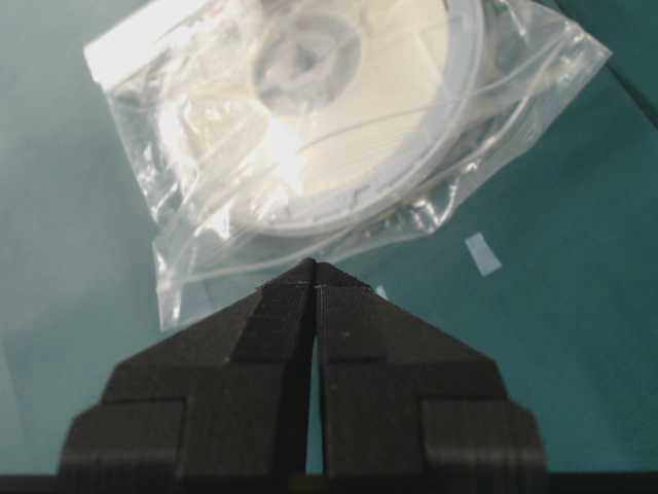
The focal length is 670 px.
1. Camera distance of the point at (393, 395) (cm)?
approx. 8.0 cm
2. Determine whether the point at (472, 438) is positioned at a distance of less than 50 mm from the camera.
no
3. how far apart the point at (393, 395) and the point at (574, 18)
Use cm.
approx. 26.2 cm
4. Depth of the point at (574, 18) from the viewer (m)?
approx. 0.290 m
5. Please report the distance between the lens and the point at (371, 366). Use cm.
approx. 8.7 cm
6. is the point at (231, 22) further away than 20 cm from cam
yes
